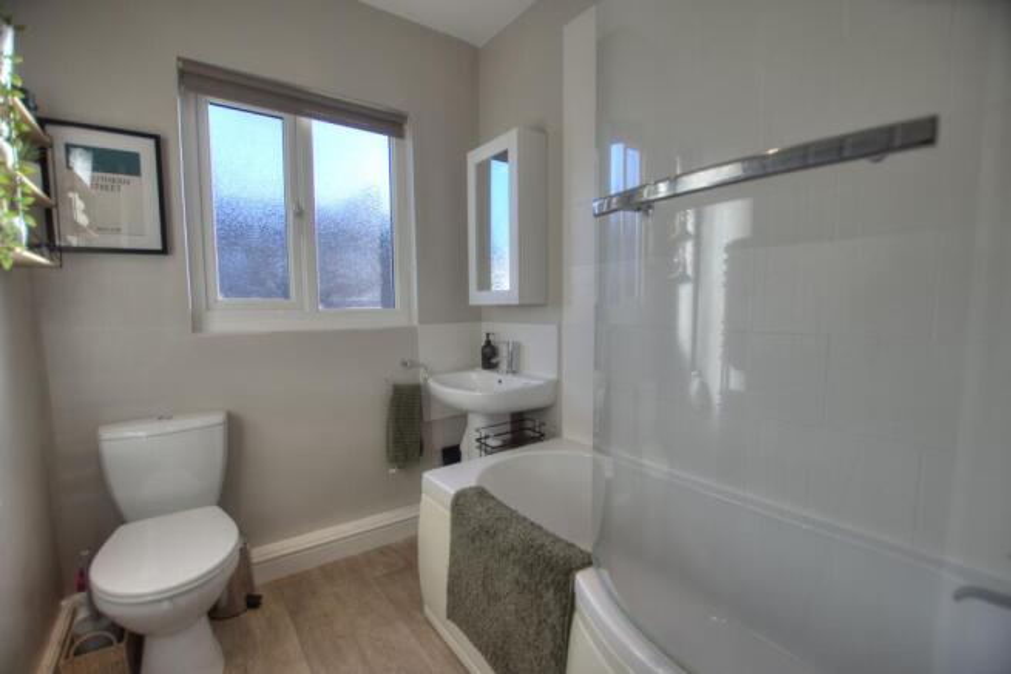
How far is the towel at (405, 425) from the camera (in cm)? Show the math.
Opposite edges: (405, 382), (405, 468)
Actual size ≈ 39.0 cm
Size in pixels = 468 − 382 = 86 px
Focal length ≈ 420 px
Depth = focal length × actual size / size in pixels = 420 × 39.0 / 86 = 190.5 cm
